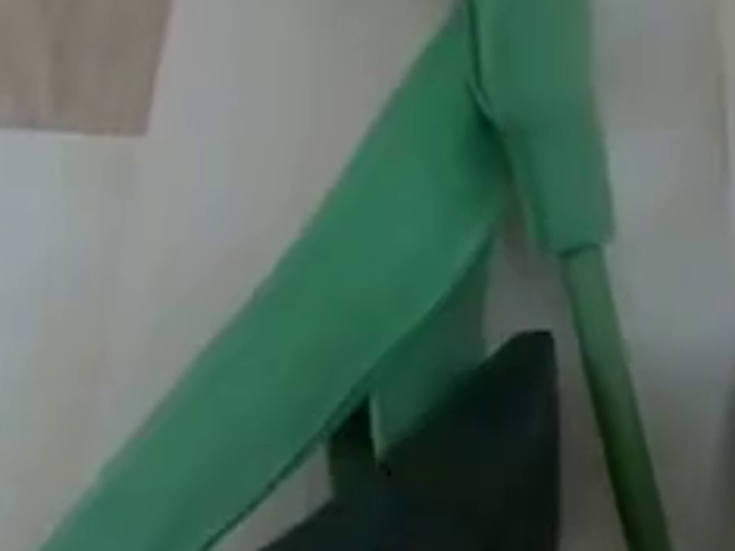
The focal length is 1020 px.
[request] Guess how far the surface at (154, 511) is from the lens. I need it in cm. Digits only.
[reply] 10.3
[request] Can you tell how much farther the camera is from the surface at (505, 286) than from the surface at (430, 508)? I need it in cm. Digits only.
[reply] 3.9
[request] What distance separates the surface at (145, 82) from the camera? I need it in cm. Digits only.
[reply] 13.1
